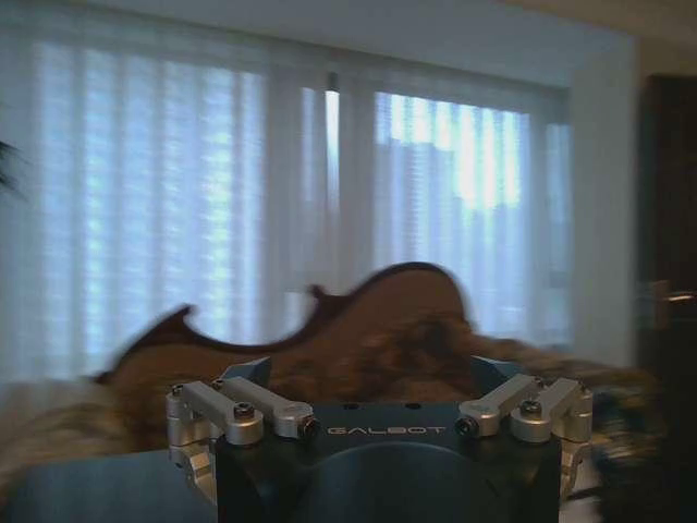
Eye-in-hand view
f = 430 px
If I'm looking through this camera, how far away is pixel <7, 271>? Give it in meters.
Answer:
2.047m.
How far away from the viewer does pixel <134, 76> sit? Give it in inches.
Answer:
87.2in.
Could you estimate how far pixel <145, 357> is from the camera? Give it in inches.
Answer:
65.4in.
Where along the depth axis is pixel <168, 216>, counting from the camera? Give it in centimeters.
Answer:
227.2cm.
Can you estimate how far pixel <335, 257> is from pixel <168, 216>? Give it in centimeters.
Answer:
96.2cm.
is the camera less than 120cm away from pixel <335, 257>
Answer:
No.
